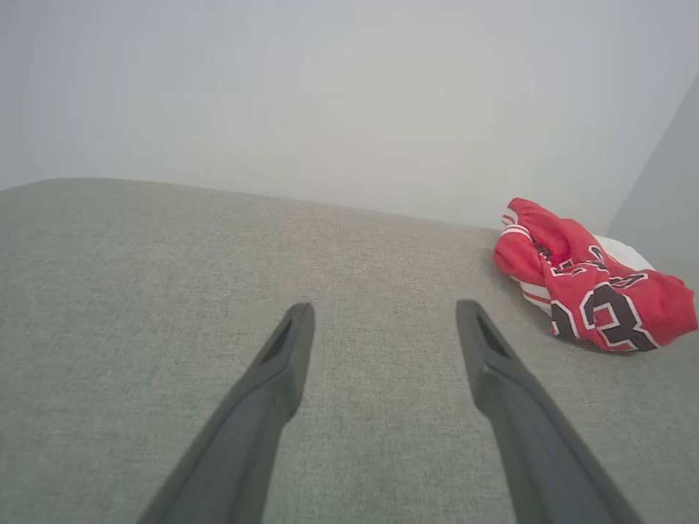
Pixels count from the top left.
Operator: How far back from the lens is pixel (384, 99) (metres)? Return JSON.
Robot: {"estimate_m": 0.556}
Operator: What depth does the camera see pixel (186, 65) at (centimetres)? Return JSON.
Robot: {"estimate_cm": 52.7}
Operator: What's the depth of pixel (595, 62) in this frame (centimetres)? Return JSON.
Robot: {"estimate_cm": 52.2}
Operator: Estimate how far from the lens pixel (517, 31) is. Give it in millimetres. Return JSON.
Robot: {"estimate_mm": 501}
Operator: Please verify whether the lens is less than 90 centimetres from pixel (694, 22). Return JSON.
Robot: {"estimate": true}
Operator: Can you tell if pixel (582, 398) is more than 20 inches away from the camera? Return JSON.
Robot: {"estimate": false}
